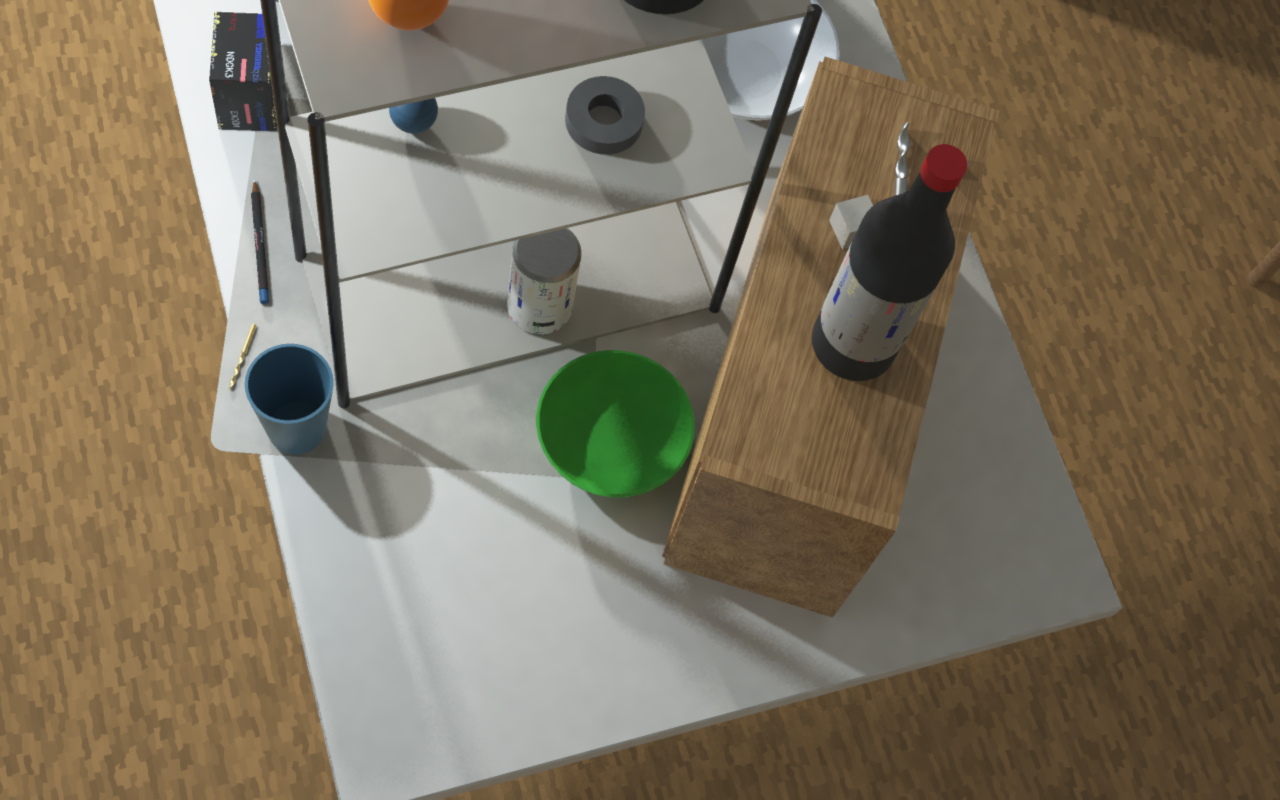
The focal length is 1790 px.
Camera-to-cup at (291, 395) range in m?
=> 1.73 m
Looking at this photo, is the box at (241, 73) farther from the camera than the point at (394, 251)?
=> yes
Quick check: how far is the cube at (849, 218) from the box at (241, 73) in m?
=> 0.64 m
